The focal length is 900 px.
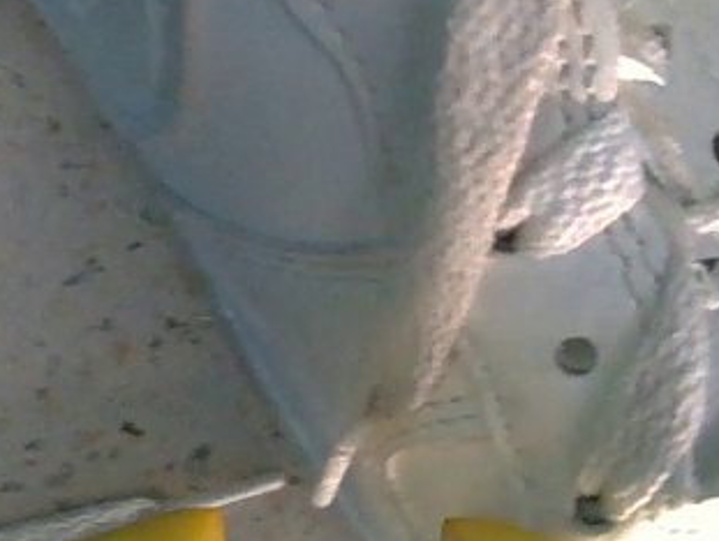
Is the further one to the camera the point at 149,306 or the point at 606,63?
the point at 149,306

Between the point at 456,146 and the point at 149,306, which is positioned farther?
the point at 149,306

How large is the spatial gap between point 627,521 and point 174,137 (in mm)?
57

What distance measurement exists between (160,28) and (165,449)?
80 mm

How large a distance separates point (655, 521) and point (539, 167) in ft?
0.11

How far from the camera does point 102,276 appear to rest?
14.5 cm

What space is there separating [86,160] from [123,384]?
0.04 meters

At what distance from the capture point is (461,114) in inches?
2.91

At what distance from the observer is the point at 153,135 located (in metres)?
0.09

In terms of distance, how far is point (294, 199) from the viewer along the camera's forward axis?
8.7 cm

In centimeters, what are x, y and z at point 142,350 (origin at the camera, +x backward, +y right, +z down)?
(-14.5, -3.5, 1.3)

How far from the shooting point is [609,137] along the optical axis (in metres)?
0.08

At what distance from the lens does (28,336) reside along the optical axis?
0.14 metres

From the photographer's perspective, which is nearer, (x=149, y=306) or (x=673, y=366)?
(x=673, y=366)

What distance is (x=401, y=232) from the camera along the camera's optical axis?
8.2cm

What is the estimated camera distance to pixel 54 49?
146 mm

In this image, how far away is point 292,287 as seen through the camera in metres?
0.10

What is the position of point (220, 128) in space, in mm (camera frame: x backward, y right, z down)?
(-87, -14, -14)

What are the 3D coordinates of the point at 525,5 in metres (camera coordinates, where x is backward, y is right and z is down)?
(-0.071, 0.013, -0.021)

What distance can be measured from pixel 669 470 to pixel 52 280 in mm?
100
